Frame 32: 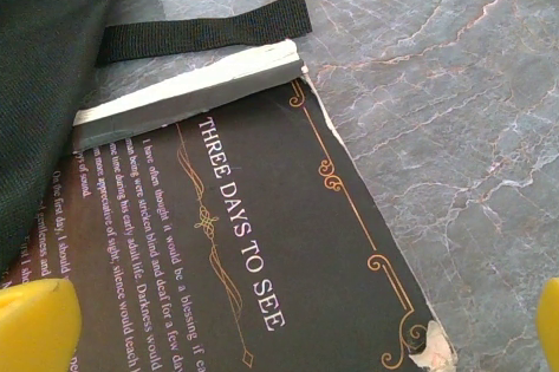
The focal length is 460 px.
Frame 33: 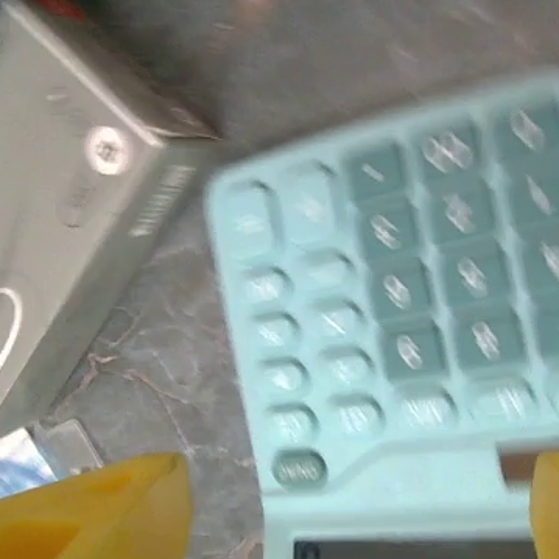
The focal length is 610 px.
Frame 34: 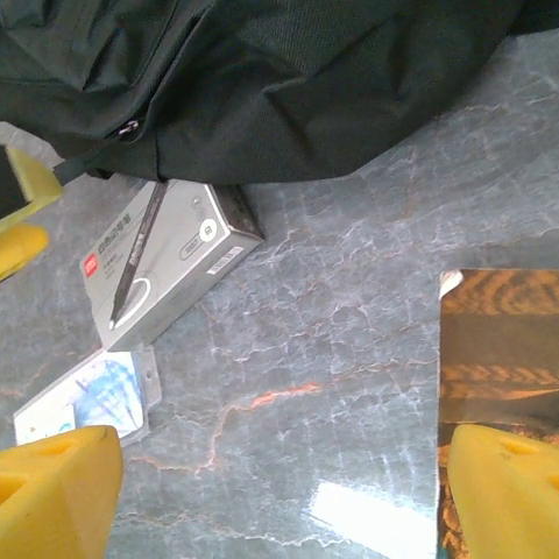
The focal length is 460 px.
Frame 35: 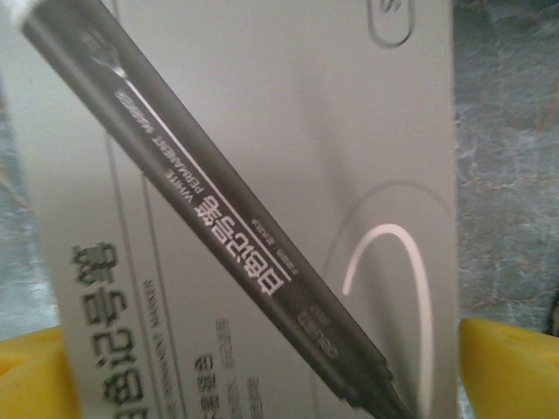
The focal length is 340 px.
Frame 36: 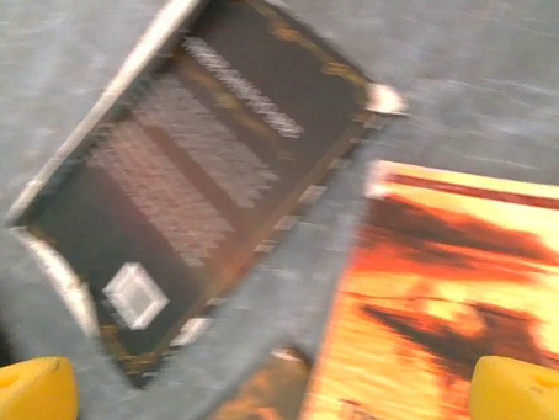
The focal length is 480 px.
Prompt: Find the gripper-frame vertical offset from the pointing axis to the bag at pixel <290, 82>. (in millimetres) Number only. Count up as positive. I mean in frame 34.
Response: +62

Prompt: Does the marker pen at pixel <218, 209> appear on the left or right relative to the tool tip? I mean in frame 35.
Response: left

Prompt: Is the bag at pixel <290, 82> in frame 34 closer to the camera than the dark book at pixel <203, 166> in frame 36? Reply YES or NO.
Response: YES

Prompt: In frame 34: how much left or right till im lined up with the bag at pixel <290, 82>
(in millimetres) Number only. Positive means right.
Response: +3

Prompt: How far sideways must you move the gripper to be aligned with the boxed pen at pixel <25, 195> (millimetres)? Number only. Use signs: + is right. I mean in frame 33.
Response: -107

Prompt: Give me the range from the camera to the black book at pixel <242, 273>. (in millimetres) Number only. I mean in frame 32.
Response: 151

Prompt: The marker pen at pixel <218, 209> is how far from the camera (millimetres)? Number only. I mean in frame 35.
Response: 65

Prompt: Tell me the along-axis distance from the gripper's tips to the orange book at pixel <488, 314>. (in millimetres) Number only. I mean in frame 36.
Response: 76

